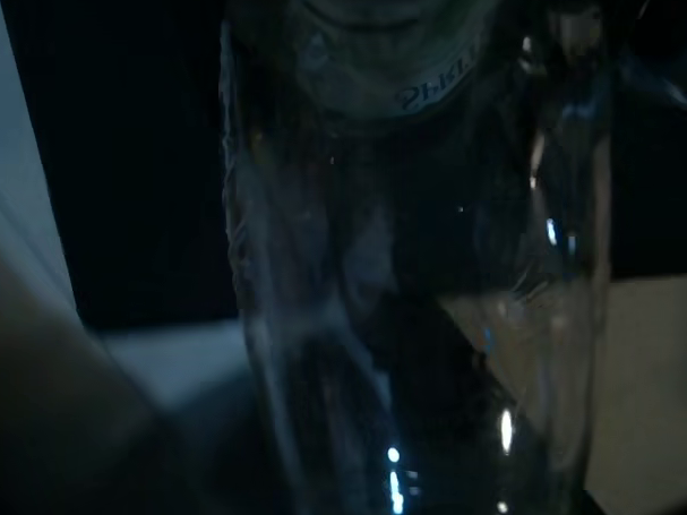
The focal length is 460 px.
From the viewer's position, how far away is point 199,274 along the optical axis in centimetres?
17.8

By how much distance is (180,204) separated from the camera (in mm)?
172

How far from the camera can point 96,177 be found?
0.184 m

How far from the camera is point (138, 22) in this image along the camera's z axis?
17.4cm

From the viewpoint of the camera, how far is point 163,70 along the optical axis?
195mm

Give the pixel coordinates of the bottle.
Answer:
[414, 266]

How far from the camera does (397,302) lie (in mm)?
123

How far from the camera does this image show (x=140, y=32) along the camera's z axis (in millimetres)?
177
